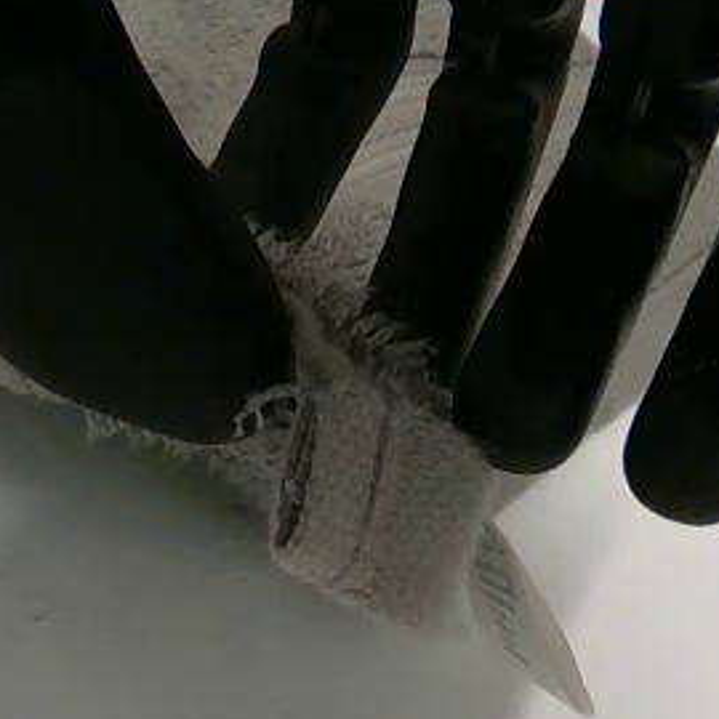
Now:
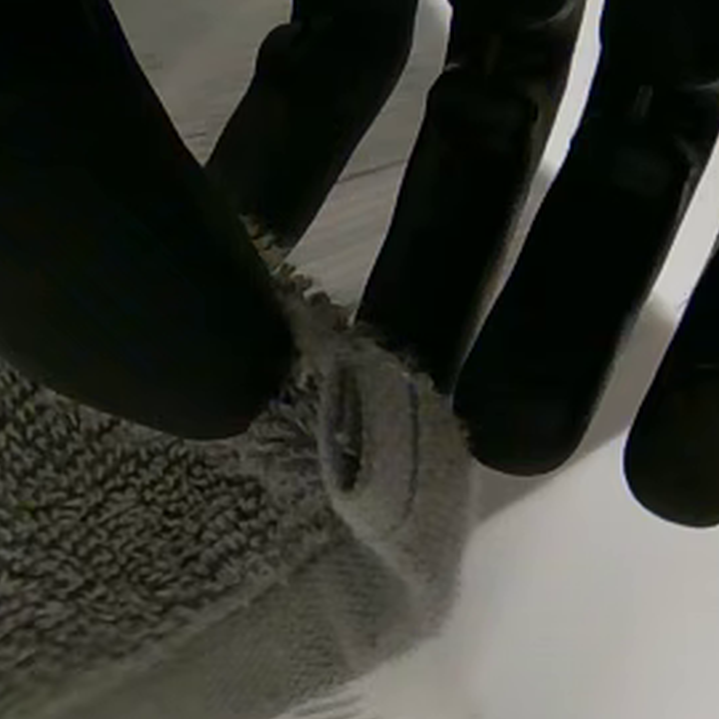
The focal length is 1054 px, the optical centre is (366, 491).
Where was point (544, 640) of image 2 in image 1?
[700, 585]
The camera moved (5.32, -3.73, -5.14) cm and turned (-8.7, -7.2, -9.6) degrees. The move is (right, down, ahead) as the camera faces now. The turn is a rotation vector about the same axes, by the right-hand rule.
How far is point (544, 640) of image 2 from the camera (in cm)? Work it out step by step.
Match in image 1: (700, 585)
Lens distortion: small
Corrected for the turn = (700, 585) rotated by (8.7, 7.2, 9.6) degrees = (842, 494)
Disparity in x = 842 - 544 = 298 px
Pixels from centre = 842 - 366 = 476 px
Depth = (focal length * move right - pixels from centre * move ahead) / disparity = (1054 * 5.32 - 476 * (-5.14)) / 298 = (5607.28 - (-2446.64)) / 298 = 8053.92 / 298 = 27.0 cm
